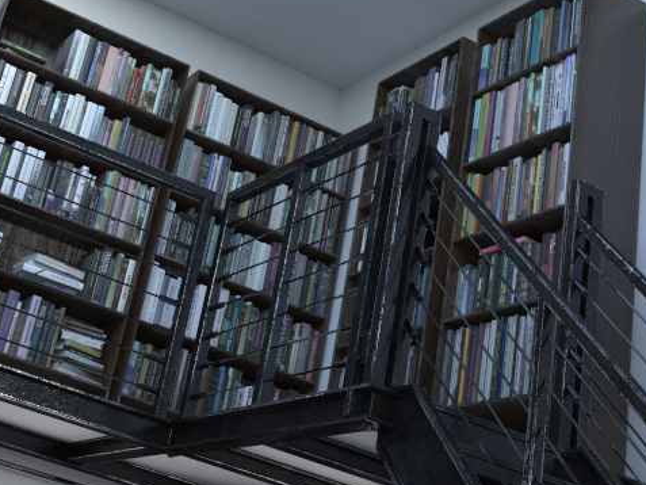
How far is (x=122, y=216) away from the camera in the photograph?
4.85 m

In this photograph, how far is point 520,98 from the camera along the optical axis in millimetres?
4163

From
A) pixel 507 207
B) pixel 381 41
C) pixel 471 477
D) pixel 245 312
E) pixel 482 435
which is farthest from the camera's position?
pixel 381 41

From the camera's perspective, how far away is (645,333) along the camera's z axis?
375cm

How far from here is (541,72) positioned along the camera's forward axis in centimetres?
416

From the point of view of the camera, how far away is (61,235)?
4876mm

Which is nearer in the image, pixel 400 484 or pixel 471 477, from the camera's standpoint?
pixel 471 477

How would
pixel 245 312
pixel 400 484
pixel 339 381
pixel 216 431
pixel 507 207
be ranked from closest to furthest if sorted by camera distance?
pixel 400 484 < pixel 216 431 < pixel 507 207 < pixel 339 381 < pixel 245 312

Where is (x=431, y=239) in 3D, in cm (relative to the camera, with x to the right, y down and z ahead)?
(42, -2, 484)

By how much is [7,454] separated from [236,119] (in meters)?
1.70

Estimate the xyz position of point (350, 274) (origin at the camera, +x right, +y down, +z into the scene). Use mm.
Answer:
(101, 119, 4704)

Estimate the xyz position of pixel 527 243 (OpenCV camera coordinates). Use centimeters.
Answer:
(64, 0, 392)

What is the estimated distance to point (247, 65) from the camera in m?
5.69

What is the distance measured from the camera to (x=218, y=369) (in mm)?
4994

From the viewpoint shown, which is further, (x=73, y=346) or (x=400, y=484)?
(x=73, y=346)

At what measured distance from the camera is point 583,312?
363cm

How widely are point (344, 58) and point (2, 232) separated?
1.83 m

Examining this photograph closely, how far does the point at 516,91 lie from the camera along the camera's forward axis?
4.21 m

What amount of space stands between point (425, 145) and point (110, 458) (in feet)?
6.01

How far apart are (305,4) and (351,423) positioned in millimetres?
2589

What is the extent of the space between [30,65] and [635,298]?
249 centimetres

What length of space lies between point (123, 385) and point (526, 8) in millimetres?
2081

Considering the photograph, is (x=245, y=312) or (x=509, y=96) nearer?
(x=509, y=96)
